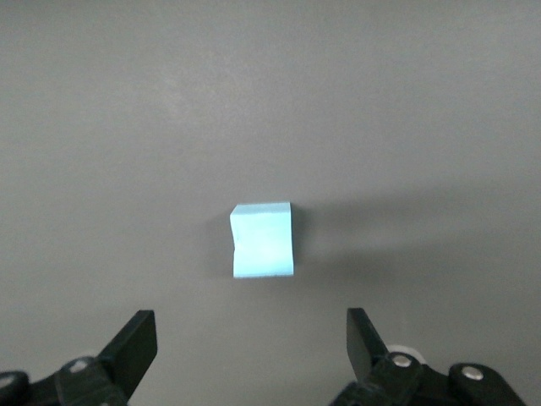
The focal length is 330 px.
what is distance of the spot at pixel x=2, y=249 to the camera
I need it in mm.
Approximately 379 millimeters.
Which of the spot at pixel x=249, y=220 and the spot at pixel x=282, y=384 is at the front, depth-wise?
The spot at pixel x=249, y=220.
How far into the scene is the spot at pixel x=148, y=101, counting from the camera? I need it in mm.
Approximately 348 millimeters.
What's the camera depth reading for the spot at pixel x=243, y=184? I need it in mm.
Approximately 358 millimeters.
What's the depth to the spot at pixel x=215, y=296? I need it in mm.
Approximately 380 millimeters.
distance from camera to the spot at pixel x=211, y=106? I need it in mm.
Approximately 346 millimeters.
